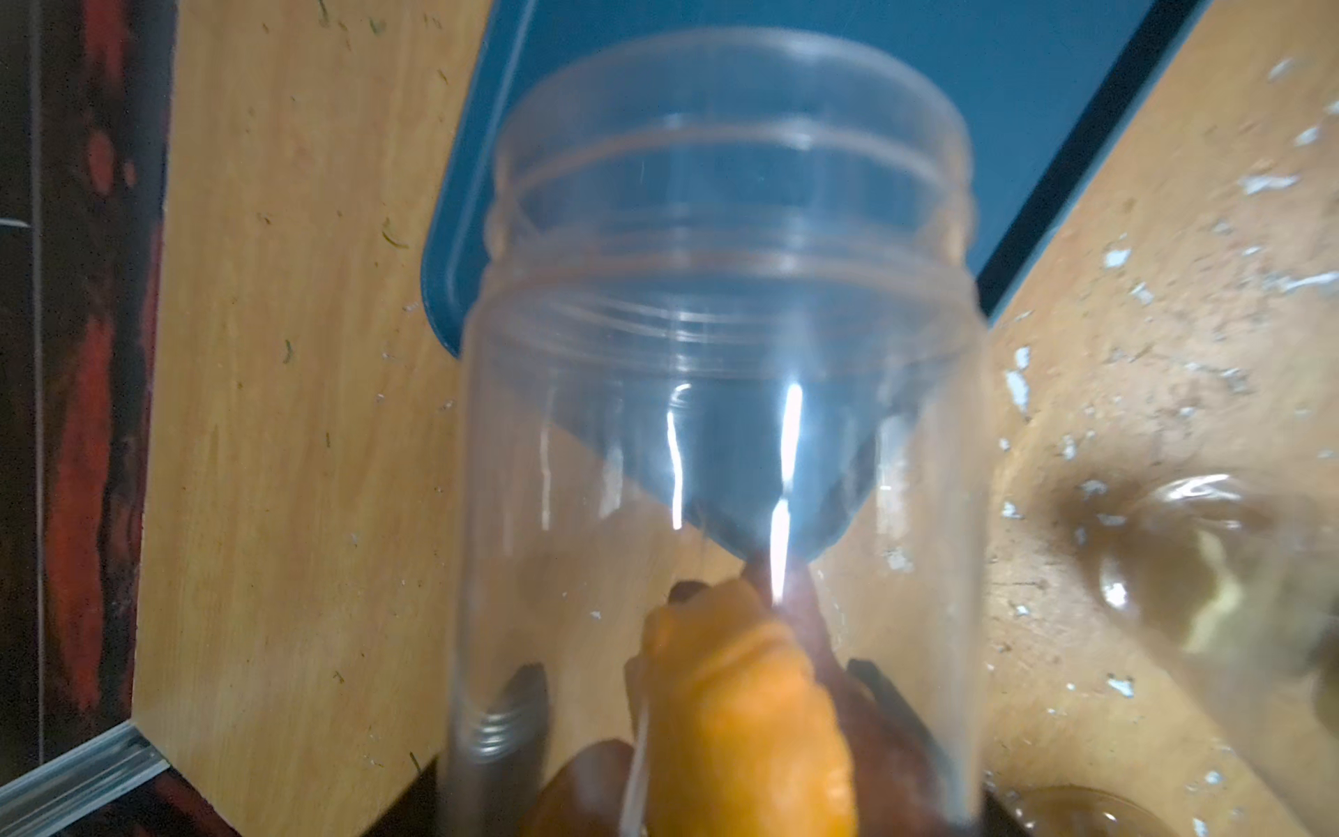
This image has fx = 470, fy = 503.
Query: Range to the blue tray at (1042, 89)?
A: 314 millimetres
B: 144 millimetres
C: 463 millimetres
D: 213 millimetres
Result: B
